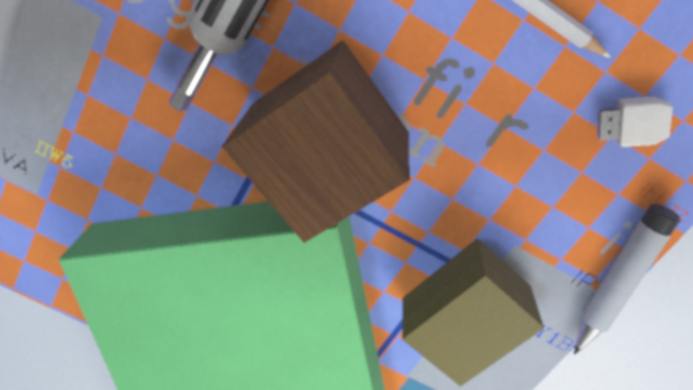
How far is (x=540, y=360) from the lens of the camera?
0.340 meters

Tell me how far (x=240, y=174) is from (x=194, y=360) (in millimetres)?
100

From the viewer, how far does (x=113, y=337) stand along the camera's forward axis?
31.1cm

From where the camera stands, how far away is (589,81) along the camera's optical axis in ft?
0.867

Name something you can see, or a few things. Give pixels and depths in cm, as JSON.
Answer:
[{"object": "cube", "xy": [322, 143], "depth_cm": 23.2}, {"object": "box", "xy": [231, 321], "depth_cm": 30.0}, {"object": "marker", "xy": [627, 272], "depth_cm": 29.2}, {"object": "plug", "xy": [635, 122], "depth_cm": 26.1}, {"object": "screwdriver", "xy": [227, 13], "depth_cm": 24.2}, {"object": "block", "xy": [469, 314], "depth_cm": 28.7}]

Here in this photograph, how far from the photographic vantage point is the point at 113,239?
301 millimetres

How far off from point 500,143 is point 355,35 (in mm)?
85

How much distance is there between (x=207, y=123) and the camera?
0.291 m

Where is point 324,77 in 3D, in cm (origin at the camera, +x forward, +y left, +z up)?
(22.0, 0.8, 4.4)

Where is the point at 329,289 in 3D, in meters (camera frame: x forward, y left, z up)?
(0.286, 0.008, -0.045)

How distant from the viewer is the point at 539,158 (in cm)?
28.3

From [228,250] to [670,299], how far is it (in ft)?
0.766

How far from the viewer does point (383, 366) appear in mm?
352

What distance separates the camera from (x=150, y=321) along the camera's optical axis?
304 mm
